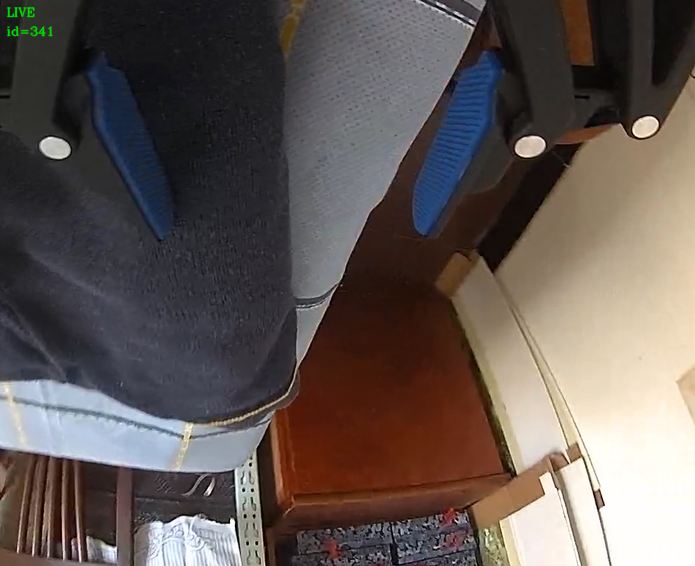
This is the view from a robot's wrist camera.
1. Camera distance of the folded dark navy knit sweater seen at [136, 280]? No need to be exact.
0.14 m
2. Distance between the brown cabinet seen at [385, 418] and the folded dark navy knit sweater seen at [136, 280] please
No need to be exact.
0.90 m
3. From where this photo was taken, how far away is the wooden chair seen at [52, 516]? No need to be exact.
0.57 m
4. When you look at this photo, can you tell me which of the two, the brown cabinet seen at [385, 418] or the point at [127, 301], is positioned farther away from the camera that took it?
the brown cabinet seen at [385, 418]
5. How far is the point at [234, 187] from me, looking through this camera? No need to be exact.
0.13 m
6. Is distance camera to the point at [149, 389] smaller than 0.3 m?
yes
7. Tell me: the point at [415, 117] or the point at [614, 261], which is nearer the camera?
the point at [415, 117]
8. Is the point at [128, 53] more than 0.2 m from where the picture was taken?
no
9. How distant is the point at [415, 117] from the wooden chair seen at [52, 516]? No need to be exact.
0.86 m
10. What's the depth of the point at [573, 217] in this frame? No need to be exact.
0.98 m
